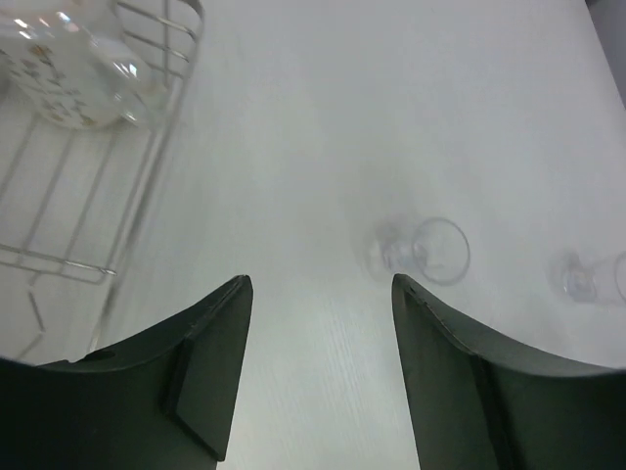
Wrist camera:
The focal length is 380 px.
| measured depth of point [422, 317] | 10.3 cm |
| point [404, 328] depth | 12.6 cm |
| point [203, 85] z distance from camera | 38.8 cm |
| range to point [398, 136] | 44.9 cm |
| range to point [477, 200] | 46.8 cm |
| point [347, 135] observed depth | 42.8 cm |
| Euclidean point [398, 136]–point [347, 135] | 6.5 cm |
